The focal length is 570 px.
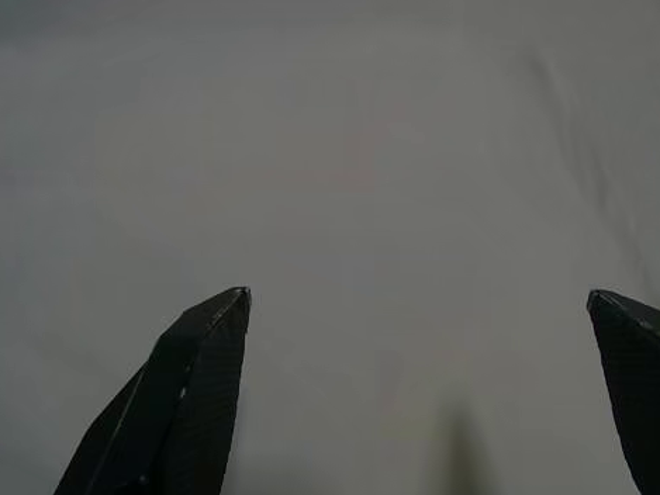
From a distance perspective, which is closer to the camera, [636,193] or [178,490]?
[178,490]

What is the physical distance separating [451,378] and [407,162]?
0.403ft

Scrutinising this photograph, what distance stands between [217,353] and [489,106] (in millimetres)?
289

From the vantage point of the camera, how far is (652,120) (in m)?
0.486

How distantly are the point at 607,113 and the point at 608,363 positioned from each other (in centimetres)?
45.7

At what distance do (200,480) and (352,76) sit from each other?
0.301m

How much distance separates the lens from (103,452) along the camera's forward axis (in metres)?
0.072

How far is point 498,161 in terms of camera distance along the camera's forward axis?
0.306m

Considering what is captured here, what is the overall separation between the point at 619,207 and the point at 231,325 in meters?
0.385

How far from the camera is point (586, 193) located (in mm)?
308

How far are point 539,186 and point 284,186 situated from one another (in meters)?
0.135

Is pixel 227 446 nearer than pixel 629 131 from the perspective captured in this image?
Yes

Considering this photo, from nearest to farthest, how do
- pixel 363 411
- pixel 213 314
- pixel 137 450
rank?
pixel 137 450
pixel 213 314
pixel 363 411

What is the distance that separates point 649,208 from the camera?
1.344ft

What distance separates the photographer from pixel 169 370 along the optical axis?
82mm

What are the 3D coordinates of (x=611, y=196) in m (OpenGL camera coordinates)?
(0.213, 0.039, -0.416)

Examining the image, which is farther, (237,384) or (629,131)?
(629,131)

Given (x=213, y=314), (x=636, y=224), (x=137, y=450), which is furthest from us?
(x=636, y=224)

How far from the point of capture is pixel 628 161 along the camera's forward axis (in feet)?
1.461

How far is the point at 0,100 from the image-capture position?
12.43 inches

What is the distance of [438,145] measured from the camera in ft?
1.016

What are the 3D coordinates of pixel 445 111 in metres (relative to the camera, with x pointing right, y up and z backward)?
(0.068, 0.080, -0.331)

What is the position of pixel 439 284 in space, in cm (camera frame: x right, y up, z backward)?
(4.8, -1.6, -24.7)
